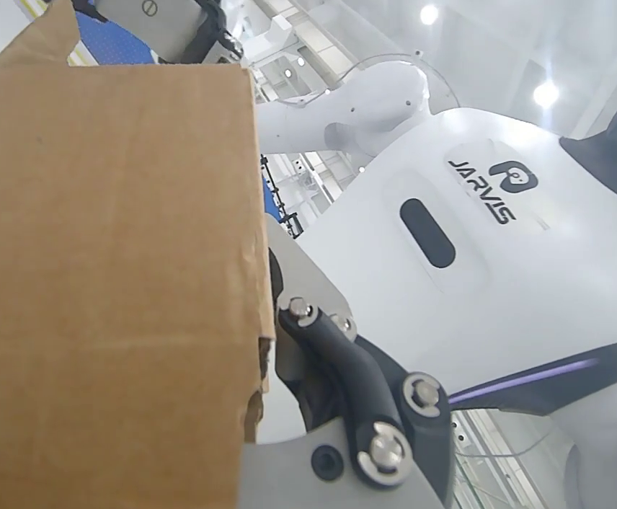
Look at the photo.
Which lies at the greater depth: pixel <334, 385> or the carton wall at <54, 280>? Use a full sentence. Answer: Out of pixel <334, 385> and the carton wall at <54, 280>, the one further from the camera is pixel <334, 385>.
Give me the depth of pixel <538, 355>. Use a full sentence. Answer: Pixel <538, 355> lies at roughly 27.6 cm from the camera.
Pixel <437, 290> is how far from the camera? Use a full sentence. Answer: Pixel <437, 290> lies at roughly 29.9 cm from the camera.
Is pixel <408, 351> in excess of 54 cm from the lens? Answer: Nope
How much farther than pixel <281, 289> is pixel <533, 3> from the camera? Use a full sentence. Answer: Pixel <533, 3> is farther from the camera than pixel <281, 289> by 358.1 cm.
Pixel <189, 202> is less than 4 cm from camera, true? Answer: Nope
